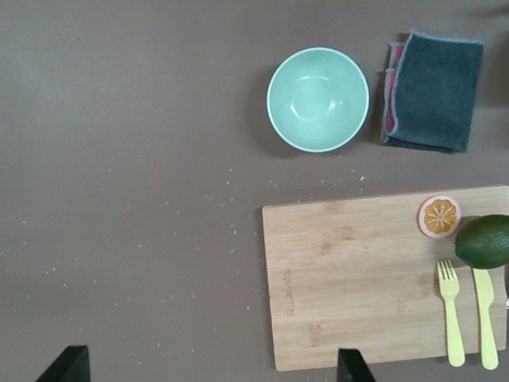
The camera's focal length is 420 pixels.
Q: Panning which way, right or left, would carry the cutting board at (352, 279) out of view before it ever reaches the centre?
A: left
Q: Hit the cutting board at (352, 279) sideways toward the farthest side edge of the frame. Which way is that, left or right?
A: left
